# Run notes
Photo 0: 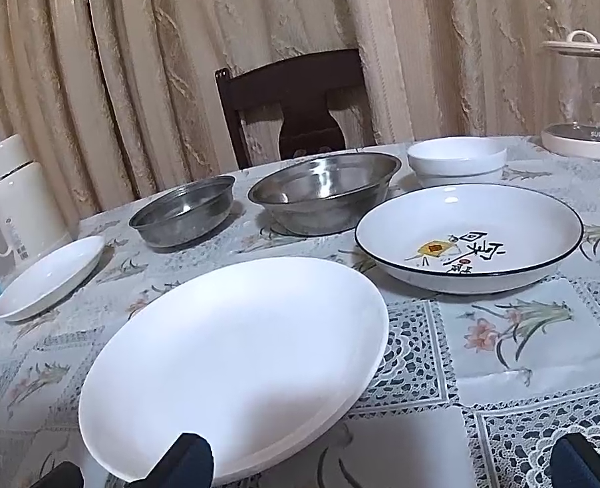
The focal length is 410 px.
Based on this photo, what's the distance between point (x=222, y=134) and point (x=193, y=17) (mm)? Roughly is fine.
326 millimeters or so.
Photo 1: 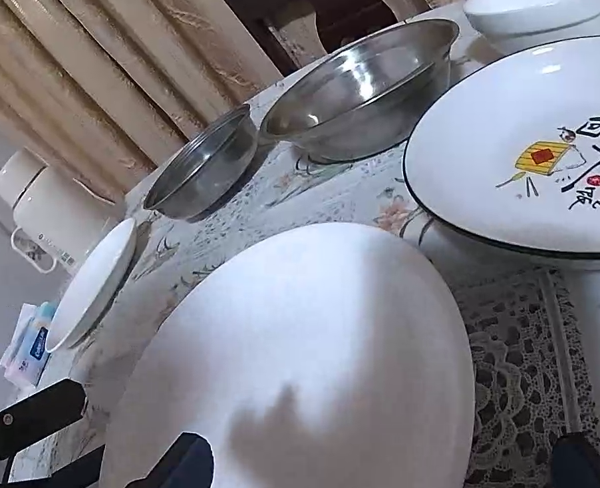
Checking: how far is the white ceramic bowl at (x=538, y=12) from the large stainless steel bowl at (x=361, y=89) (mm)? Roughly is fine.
I'd say 162 millimeters.
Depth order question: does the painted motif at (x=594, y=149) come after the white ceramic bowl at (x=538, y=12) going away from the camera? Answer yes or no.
No.
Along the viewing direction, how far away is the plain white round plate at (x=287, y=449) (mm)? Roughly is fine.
158 millimeters or so.
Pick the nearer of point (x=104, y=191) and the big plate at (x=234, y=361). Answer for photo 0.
It's the big plate at (x=234, y=361).
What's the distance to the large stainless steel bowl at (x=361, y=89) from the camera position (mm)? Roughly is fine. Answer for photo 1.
Maybe 329 millimeters.
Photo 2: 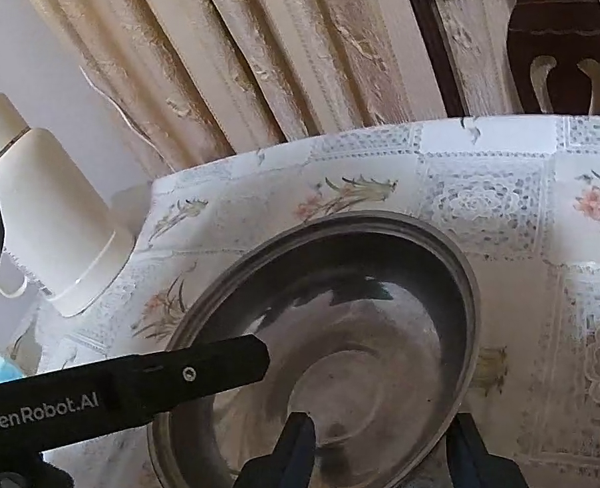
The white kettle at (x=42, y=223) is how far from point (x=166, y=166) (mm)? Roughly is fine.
Somewhere around 688 millimeters.
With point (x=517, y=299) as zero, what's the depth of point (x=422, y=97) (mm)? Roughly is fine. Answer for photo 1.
Roughly 103 millimeters farther from the camera.
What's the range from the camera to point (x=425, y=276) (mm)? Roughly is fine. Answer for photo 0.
Depth: 261 millimeters.
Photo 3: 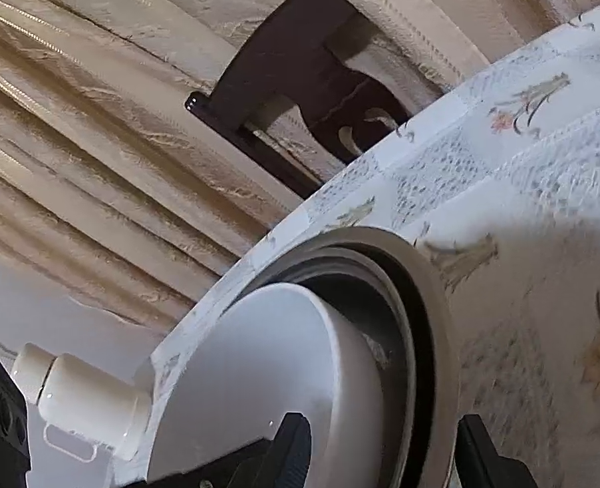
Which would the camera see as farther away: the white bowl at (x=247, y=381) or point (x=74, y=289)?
The farther one is point (x=74, y=289).
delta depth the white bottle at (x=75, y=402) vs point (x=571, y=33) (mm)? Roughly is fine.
Looks like 276 millimeters.
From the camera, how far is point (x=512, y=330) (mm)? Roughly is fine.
About 158 millimeters.
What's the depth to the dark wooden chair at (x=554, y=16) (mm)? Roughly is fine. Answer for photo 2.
386 millimeters.
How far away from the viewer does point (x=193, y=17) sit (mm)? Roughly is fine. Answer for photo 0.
It's 893 millimeters away.
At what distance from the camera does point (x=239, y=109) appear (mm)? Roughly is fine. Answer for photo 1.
Its depth is about 423 millimeters.
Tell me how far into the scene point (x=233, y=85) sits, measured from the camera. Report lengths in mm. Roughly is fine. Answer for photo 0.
It's 953 millimeters away.
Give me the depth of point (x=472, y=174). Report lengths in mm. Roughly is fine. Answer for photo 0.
The camera is 391 millimeters from point (x=472, y=174).
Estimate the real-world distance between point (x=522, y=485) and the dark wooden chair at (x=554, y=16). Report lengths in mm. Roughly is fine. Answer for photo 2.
Around 542 millimeters.
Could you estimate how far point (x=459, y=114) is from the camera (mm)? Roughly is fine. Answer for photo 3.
I'd say 324 millimeters.
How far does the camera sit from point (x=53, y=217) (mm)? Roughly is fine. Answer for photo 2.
That's 353 millimeters.
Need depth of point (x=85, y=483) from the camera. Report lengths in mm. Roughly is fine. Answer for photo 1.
Its depth is about 214 millimeters.
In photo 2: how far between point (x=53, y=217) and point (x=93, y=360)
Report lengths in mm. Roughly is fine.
approx 146 millimeters
